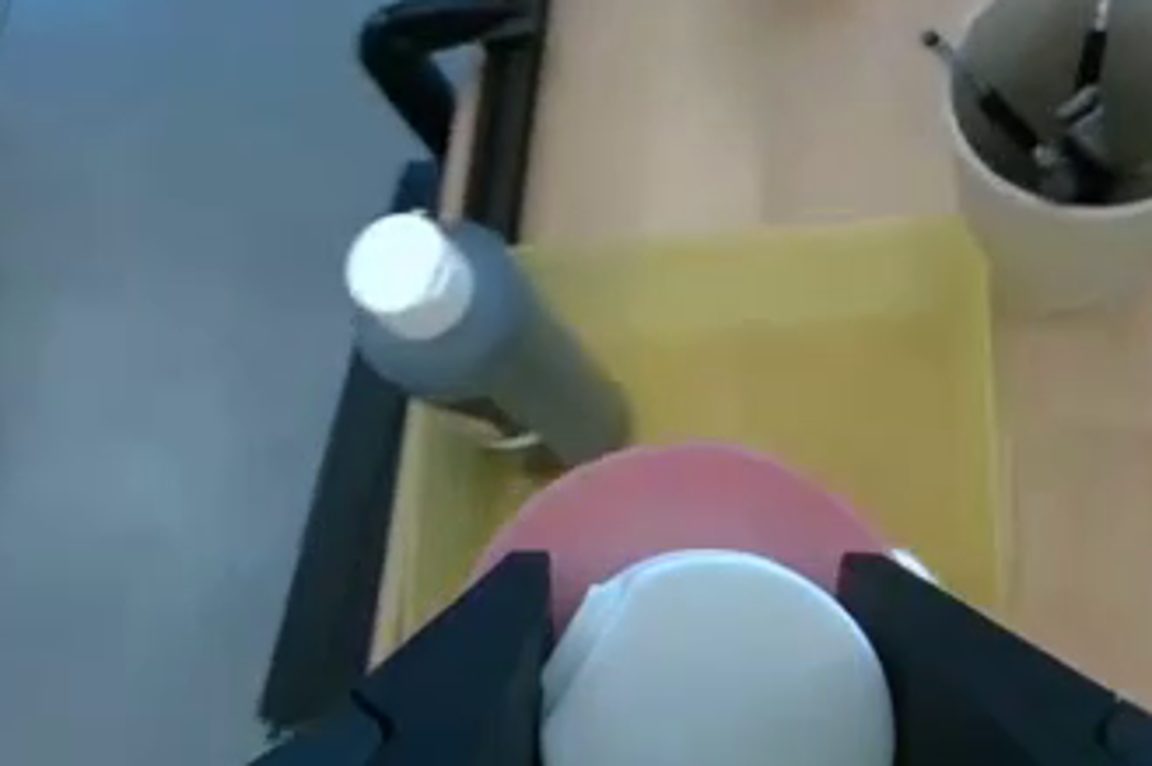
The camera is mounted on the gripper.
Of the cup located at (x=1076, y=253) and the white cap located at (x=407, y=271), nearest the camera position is the white cap.
